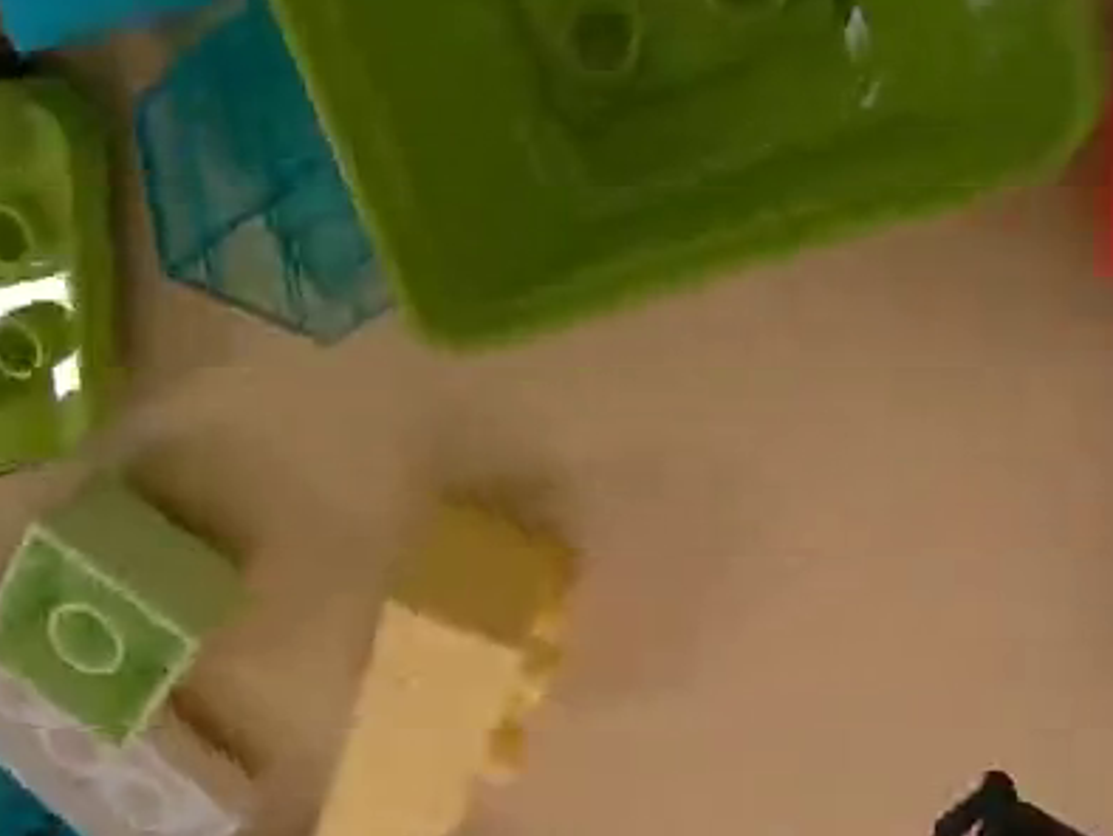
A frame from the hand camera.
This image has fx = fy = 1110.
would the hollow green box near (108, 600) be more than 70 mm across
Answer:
No.
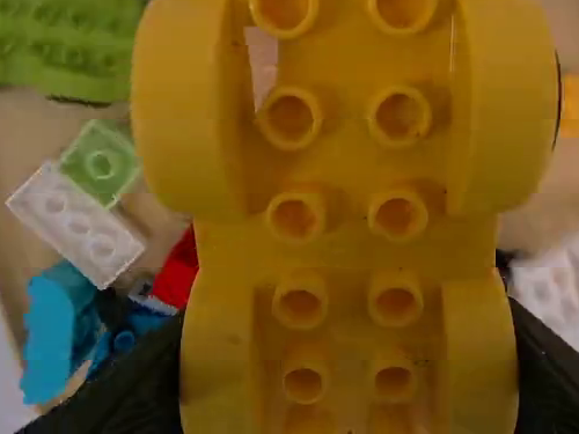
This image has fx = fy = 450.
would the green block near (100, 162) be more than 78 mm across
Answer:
No.
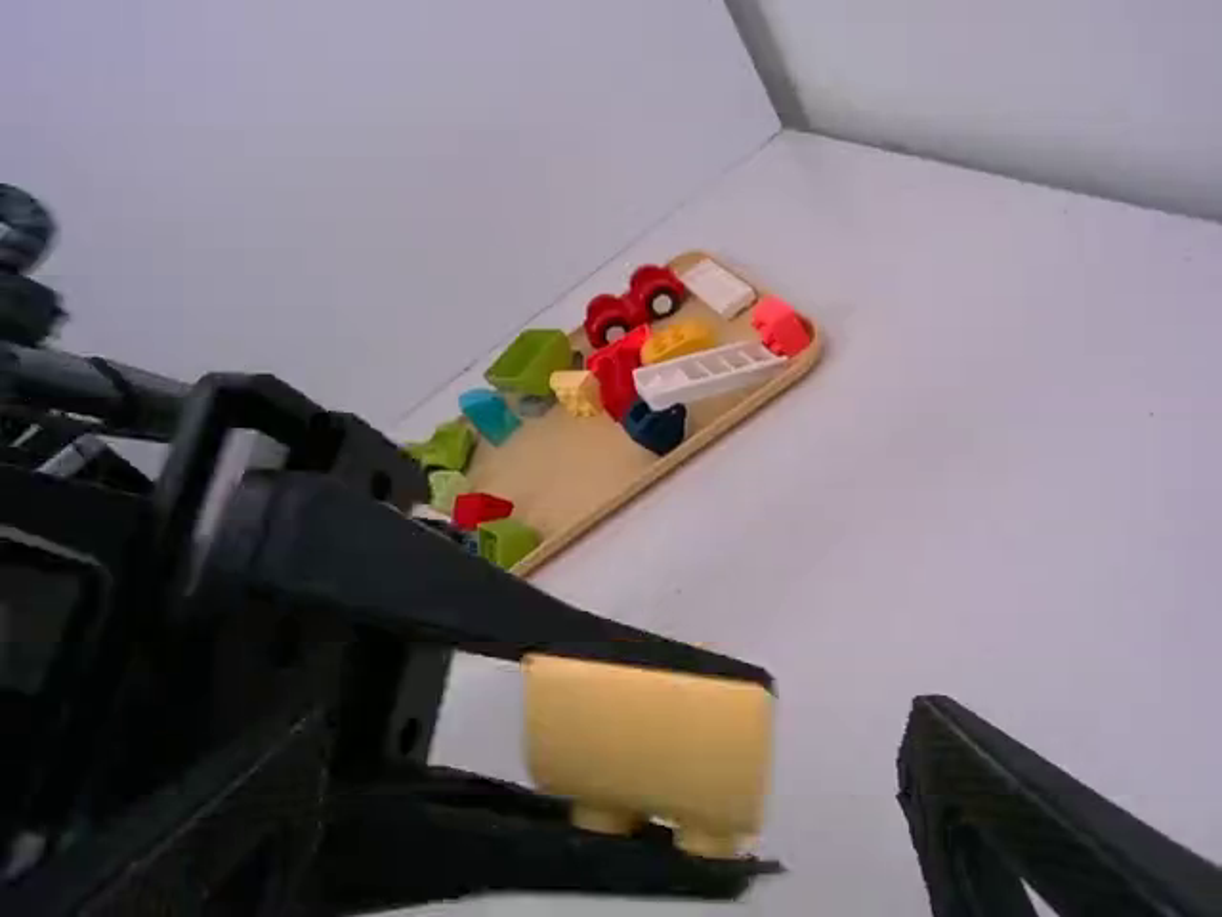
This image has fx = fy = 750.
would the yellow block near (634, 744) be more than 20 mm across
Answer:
Yes.
